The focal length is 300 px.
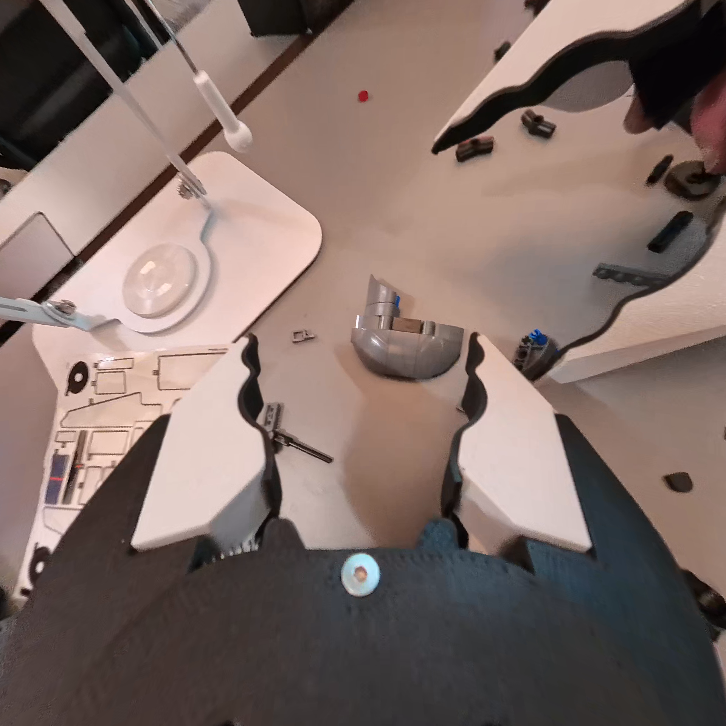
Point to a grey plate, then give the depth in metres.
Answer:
(292,438), 0.186 metres

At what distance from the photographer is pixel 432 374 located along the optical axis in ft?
0.56

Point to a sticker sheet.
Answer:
(106,396)

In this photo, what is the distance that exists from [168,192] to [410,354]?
0.866ft

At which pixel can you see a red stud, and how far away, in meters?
(363,95), 0.249 meters

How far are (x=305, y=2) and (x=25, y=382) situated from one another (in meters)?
0.41

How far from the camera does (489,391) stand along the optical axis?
94 millimetres

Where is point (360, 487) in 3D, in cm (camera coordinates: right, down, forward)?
(-0.2, 6.9, 17.0)

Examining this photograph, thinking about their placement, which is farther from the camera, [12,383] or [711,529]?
[12,383]

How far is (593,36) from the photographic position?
0.10 meters

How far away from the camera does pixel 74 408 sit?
22.1 cm

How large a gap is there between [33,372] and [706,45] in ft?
1.40

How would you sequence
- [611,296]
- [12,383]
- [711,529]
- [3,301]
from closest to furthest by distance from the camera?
[711,529] → [611,296] → [3,301] → [12,383]

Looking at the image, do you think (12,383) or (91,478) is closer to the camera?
(91,478)

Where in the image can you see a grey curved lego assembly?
(404, 349)

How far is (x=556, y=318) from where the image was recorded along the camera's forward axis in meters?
0.17

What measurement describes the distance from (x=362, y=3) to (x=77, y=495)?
475 mm

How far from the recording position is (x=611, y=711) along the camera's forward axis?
0.04m

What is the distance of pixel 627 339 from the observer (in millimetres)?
104

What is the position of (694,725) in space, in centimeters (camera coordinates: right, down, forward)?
(4.2, 4.6, 3.9)

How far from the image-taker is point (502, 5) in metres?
0.24
